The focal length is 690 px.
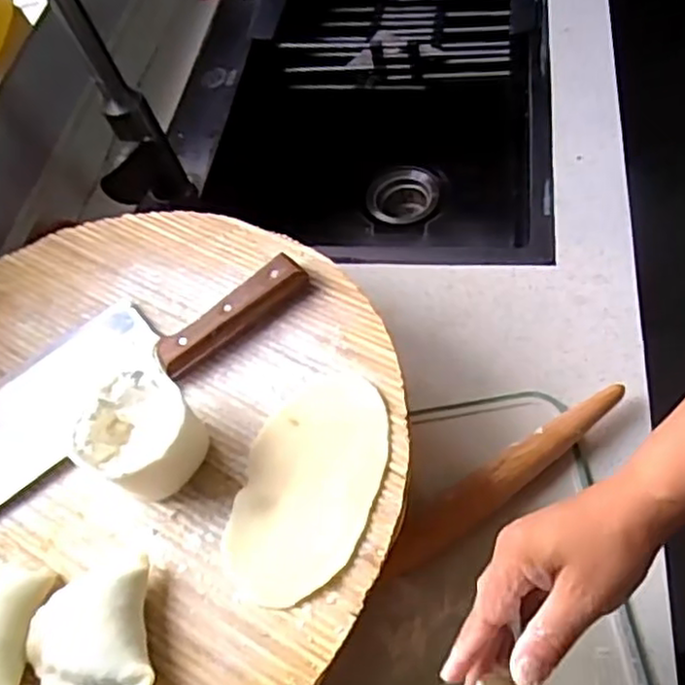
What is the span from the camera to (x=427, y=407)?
61.1cm

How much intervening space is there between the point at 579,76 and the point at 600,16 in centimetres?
12.1

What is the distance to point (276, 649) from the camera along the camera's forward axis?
40.8 centimetres

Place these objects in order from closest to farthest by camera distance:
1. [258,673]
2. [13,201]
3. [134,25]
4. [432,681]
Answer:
[258,673] → [432,681] → [13,201] → [134,25]

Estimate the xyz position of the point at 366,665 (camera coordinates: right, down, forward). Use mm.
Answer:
(19, 236, 505)

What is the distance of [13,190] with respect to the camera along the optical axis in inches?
30.79

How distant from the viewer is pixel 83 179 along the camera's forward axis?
880 millimetres

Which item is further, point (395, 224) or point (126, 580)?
point (395, 224)

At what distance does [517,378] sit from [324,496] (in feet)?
0.816

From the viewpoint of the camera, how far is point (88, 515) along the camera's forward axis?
0.489 meters

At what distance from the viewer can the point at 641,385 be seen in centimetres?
59.1

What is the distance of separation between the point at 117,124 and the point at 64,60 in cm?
15.6

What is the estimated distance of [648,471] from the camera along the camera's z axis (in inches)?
13.73

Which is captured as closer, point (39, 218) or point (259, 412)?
point (259, 412)

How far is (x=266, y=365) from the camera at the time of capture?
1.734 ft

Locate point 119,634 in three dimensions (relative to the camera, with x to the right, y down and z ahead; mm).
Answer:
(-122, 163, 403)

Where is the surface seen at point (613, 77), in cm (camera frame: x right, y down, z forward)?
(33.7, -32.9, 82.5)

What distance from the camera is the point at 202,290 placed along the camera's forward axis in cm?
58.0

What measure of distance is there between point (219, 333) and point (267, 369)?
0.144 feet

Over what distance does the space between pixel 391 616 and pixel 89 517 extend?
226 millimetres

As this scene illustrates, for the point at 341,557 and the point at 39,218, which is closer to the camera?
the point at 341,557

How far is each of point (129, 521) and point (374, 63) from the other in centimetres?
79.6

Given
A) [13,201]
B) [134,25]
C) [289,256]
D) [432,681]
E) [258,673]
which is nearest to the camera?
[258,673]
